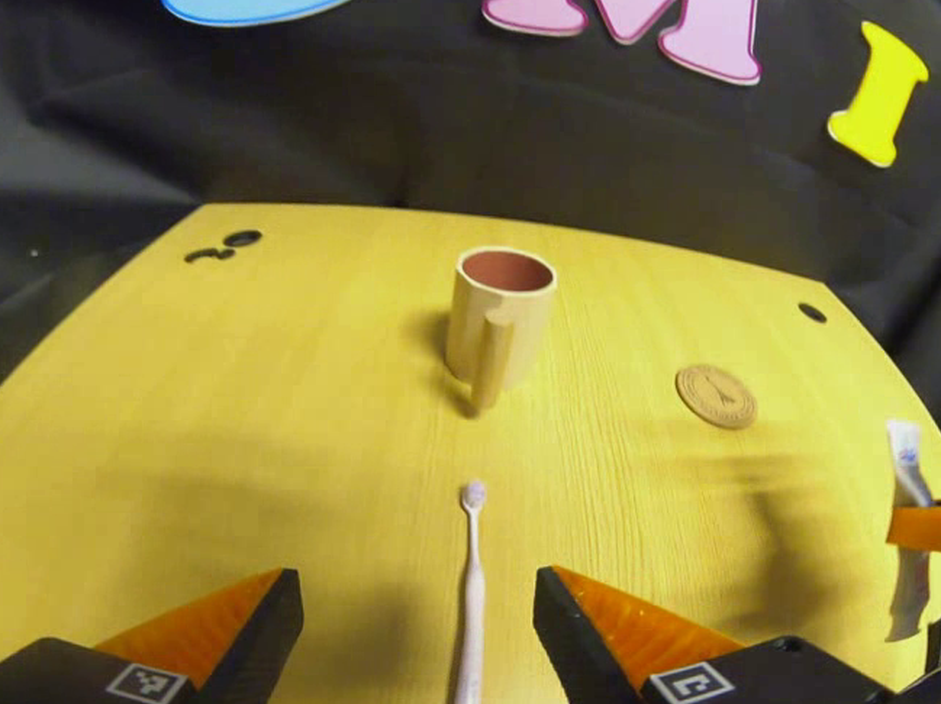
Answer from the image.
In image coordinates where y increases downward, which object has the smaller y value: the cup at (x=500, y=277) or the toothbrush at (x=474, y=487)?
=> The cup
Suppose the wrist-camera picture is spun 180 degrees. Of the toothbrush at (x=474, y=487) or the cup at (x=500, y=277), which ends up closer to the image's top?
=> The toothbrush
